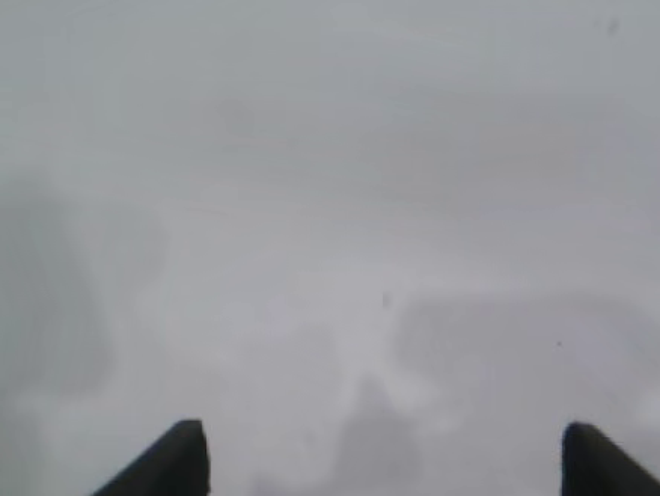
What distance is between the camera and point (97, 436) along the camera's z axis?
28.5 centimetres

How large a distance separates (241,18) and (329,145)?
0.07 m

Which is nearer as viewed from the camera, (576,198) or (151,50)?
(576,198)

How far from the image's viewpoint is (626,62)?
0.28 meters

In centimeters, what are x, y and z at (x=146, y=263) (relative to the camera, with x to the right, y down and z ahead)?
(-6.9, 0.6, 30.1)

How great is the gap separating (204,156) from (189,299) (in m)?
0.06

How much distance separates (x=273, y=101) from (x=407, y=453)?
5.68 inches

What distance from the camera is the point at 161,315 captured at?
0.29 meters

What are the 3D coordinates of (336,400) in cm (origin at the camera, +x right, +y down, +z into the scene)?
(0.2, 5.3, 26.8)

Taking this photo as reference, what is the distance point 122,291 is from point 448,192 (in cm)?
12.8

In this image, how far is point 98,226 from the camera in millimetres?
310

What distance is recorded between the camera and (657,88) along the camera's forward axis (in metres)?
0.27

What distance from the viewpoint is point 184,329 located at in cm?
29.0

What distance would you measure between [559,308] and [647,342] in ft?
0.10

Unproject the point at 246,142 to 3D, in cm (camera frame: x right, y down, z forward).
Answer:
(-3.2, -4.1, 30.5)

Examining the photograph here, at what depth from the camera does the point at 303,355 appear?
0.28 meters

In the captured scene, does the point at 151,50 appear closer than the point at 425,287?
No

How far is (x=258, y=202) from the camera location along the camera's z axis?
0.30m

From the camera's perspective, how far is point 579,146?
0.894ft

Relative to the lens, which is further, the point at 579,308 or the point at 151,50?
the point at 151,50

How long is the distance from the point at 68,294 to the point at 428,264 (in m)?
0.14
